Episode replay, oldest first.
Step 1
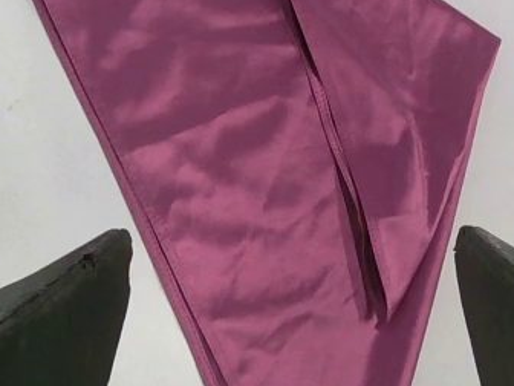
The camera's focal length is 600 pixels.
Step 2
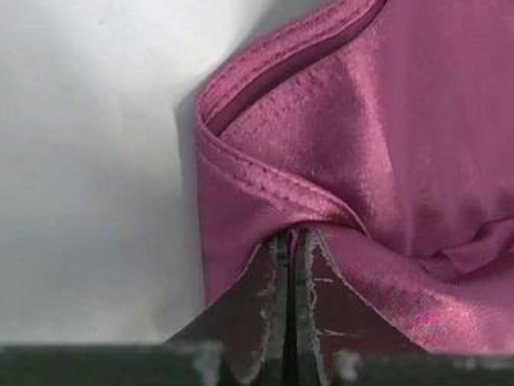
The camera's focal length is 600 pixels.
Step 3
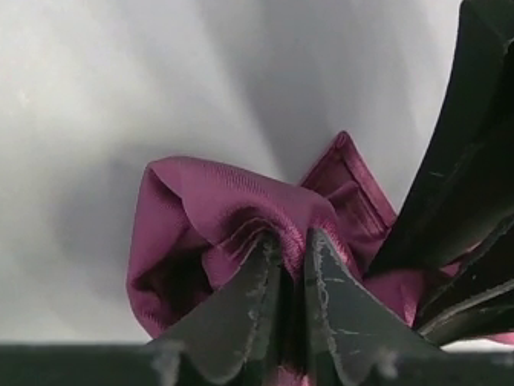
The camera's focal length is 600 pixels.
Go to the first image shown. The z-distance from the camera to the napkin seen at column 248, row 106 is 15 in.
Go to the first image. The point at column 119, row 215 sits 14 in from the camera.
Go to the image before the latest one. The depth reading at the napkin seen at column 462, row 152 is 8 in.
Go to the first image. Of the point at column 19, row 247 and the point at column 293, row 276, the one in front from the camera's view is the point at column 19, row 247.
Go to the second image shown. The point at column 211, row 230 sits 6 in from the camera.
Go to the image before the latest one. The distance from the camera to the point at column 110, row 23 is 5 in.
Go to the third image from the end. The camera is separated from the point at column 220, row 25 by 15 in.
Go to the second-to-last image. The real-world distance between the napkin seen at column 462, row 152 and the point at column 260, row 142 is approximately 4 in.
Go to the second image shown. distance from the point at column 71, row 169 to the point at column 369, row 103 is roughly 3 in
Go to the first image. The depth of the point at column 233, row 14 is 15 in.
